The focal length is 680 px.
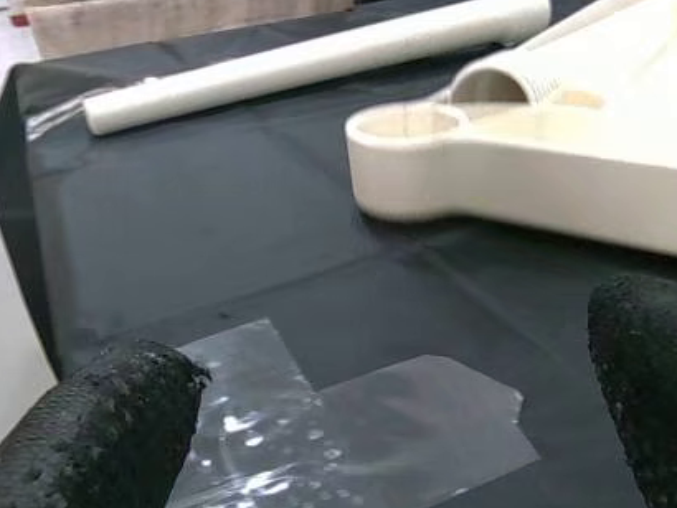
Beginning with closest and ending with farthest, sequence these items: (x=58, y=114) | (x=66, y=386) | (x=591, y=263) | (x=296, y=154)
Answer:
(x=66, y=386), (x=591, y=263), (x=296, y=154), (x=58, y=114)

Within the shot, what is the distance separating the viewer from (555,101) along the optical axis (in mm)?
315

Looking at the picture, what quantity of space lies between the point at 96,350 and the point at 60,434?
19.1 cm

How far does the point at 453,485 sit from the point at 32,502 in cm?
13.2

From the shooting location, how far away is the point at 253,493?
18.0 centimetres

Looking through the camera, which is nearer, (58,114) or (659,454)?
(659,454)

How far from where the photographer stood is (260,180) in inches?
14.68

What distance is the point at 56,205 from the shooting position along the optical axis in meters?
0.378

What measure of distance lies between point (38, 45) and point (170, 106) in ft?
2.397

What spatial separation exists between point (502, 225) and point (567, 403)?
0.119 metres

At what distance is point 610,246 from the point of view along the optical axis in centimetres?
27.4

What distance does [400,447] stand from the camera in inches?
7.41

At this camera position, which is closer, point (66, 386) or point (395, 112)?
point (66, 386)

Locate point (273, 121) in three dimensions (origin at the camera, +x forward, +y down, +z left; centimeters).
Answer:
(46.0, -8.9, 4.3)

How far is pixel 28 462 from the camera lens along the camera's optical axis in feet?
0.215

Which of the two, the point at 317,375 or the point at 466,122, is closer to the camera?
the point at 317,375

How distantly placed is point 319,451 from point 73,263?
0.585 feet

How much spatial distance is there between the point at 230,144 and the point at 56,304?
0.579ft

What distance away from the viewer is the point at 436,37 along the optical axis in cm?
53.4

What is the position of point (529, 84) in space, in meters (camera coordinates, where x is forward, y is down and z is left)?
(0.312, -0.078, -0.088)

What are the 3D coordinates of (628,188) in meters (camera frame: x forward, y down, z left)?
(0.252, -0.025, -0.109)

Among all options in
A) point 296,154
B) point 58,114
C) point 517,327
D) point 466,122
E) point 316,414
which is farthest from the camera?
point 58,114

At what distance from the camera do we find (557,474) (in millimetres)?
173
